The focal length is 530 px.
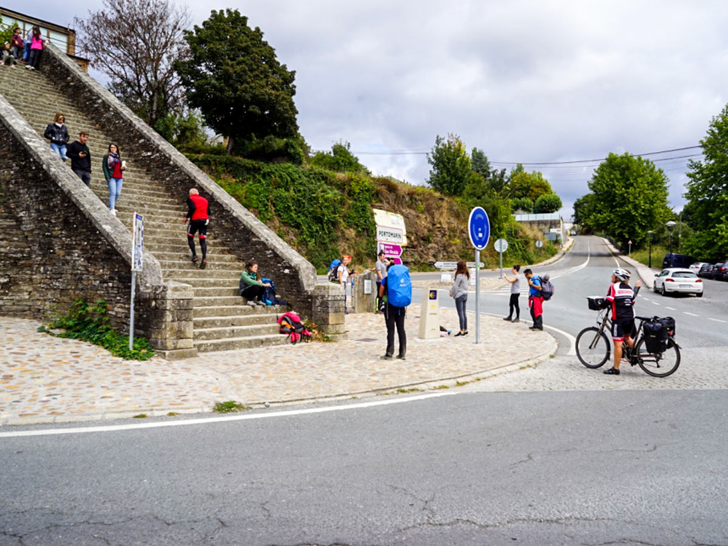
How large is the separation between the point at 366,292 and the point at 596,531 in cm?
1390

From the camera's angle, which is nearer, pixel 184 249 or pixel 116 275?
pixel 116 275

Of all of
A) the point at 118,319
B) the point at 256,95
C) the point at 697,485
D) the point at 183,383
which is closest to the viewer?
the point at 697,485

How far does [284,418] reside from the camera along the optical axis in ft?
19.0

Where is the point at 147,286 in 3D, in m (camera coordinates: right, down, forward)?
(-3.67, 0.22, 8.97)

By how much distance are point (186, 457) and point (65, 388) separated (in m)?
2.98

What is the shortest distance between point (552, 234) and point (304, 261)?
70426 millimetres

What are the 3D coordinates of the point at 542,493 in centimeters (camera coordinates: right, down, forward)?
(129, 159, 382)

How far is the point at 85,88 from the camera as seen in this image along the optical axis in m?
18.4

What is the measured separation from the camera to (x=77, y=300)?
32.8 feet

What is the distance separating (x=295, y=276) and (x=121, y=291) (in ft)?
12.4

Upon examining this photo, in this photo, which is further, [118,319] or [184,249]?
[184,249]

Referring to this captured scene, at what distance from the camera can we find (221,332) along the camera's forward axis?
985cm

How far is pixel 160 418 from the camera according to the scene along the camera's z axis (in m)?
5.66

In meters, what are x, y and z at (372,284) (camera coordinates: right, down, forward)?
(0.28, 0.36, 17.11)

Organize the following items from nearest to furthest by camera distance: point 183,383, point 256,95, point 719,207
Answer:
point 183,383 < point 256,95 < point 719,207

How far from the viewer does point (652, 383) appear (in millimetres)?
7785

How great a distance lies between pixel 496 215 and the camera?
49562 millimetres

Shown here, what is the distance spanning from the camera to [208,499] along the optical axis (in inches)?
144

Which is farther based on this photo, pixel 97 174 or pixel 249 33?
pixel 249 33

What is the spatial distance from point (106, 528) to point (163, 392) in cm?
352

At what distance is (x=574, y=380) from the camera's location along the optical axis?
799 cm

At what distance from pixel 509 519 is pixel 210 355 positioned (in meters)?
6.73
